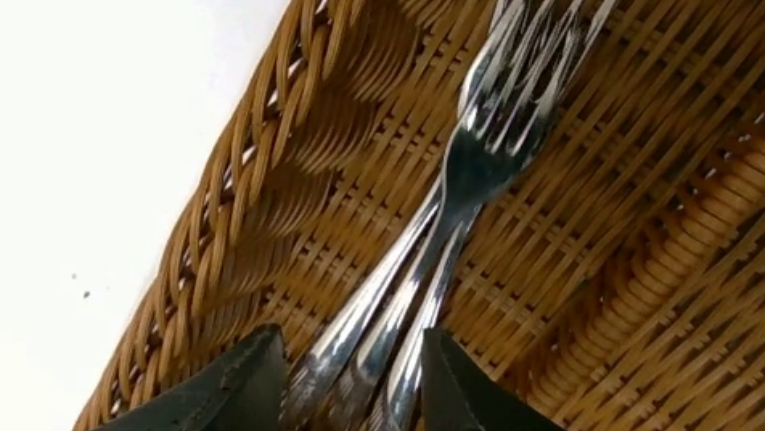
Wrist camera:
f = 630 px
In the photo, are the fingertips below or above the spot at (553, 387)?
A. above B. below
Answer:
A
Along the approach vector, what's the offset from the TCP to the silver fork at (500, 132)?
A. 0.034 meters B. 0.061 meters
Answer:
B
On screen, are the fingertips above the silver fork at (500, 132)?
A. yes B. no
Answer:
B
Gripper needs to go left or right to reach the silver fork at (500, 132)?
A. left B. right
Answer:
B
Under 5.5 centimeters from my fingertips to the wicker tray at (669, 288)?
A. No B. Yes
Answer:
A
